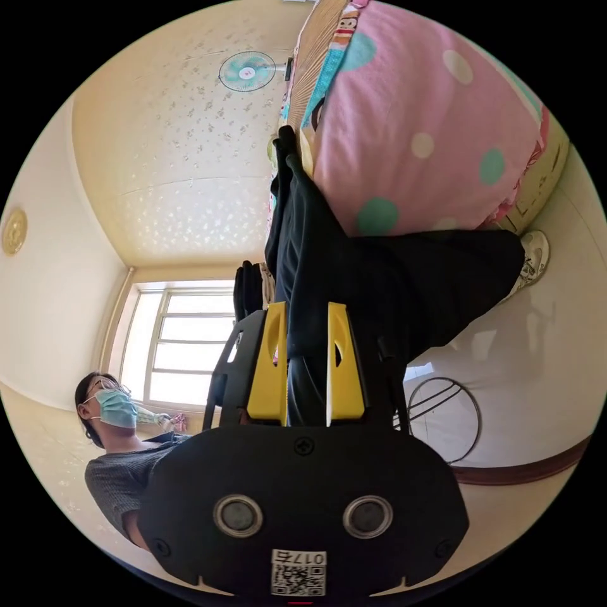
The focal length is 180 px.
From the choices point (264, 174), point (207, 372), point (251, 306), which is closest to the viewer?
point (251, 306)

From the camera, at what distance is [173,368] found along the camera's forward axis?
190.3cm

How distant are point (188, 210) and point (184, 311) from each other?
1442 mm

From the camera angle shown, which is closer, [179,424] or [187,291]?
[179,424]

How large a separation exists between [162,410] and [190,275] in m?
1.936

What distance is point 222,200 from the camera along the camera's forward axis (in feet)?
5.180

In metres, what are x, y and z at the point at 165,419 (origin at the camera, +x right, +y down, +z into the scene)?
(-1.505, 1.184, 1.348)

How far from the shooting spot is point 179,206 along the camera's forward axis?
151.2cm

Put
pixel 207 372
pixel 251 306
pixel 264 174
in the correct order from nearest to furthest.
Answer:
pixel 251 306 → pixel 264 174 → pixel 207 372

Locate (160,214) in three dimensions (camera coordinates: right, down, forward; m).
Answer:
(-1.732, -1.162, 1.511)

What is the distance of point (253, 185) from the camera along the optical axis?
58.92 inches

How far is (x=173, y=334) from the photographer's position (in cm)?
211.0

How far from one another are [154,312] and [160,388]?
1181mm

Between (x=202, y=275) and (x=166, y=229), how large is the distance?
0.855 m

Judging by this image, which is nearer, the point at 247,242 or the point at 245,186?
the point at 245,186

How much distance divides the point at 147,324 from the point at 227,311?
136.0 cm

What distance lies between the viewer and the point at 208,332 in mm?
2217

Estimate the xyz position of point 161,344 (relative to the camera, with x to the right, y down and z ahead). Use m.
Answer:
(-2.036, 0.479, 2.012)

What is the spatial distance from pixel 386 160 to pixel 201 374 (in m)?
2.474

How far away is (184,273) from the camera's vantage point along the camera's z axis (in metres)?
2.308

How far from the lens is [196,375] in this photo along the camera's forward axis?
1935mm

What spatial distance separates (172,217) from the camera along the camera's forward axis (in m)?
1.611
